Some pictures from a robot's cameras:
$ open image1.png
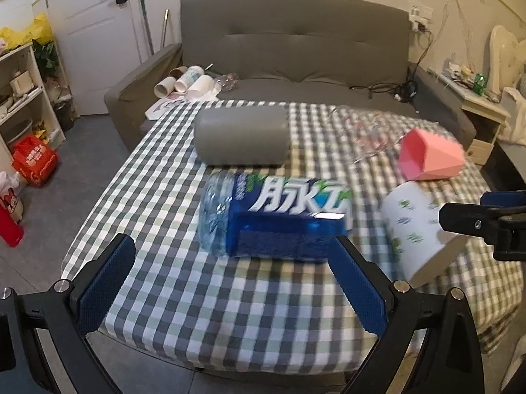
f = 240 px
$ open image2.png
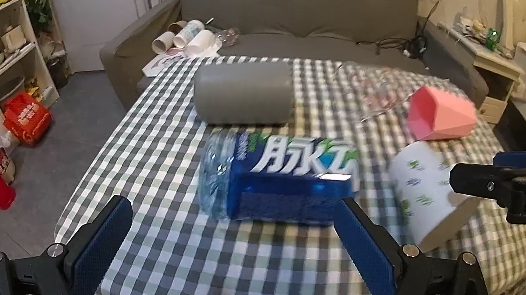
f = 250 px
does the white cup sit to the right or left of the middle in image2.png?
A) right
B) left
A) right
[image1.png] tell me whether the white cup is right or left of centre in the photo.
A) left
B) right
B) right
